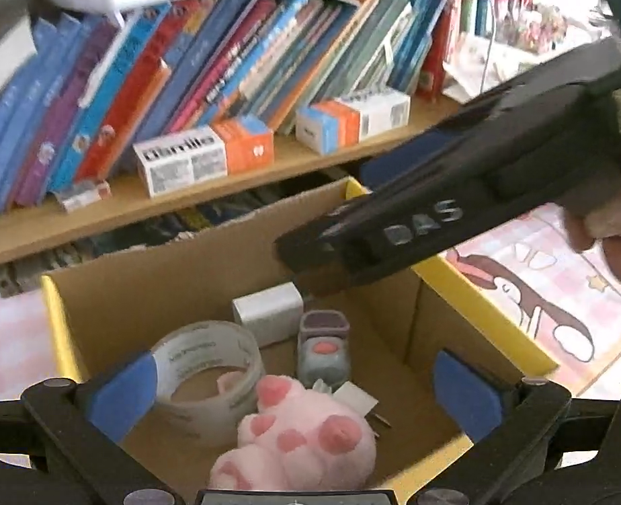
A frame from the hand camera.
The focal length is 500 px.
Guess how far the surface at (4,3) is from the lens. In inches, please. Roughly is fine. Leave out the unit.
19
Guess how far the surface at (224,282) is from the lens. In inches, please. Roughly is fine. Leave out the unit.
15
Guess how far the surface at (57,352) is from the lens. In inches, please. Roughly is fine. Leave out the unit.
10
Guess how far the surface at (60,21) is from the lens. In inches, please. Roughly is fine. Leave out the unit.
16
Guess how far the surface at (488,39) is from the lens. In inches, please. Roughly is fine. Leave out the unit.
26
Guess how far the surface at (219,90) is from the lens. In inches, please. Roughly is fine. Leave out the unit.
21
